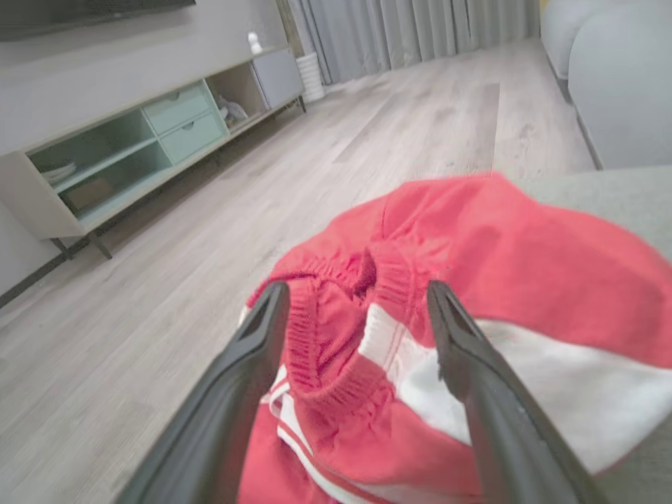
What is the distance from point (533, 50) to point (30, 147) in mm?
2995

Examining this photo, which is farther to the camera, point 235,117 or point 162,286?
point 235,117

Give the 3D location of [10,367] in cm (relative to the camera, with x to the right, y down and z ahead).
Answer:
(-101.8, 36.0, 106.8)

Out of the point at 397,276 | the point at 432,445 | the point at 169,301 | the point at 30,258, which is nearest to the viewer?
the point at 432,445

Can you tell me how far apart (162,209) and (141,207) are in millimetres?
253

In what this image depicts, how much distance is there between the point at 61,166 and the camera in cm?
153.4

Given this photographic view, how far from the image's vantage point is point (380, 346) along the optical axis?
12.0 cm

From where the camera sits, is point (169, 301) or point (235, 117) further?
point (235, 117)

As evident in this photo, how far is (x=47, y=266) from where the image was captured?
164.2 centimetres

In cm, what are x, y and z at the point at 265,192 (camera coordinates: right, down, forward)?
(-32.4, -27.3, 162.0)

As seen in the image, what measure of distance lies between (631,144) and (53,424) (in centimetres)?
135.5

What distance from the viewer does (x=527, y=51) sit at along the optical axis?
2449 mm

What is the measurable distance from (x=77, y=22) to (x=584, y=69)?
2.11m

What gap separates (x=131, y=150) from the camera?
166.1 cm

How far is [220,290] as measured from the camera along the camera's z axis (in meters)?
1.06

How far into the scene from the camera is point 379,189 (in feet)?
4.20

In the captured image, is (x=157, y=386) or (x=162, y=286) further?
(x=162, y=286)

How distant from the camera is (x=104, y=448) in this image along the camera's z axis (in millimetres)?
696

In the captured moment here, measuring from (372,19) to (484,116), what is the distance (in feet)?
7.47

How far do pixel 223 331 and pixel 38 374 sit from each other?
608 mm

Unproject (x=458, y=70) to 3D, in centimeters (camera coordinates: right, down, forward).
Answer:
(91.7, -136.7, 255.1)

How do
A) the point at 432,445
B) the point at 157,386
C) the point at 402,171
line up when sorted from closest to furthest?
the point at 432,445, the point at 157,386, the point at 402,171

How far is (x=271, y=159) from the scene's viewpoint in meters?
2.04
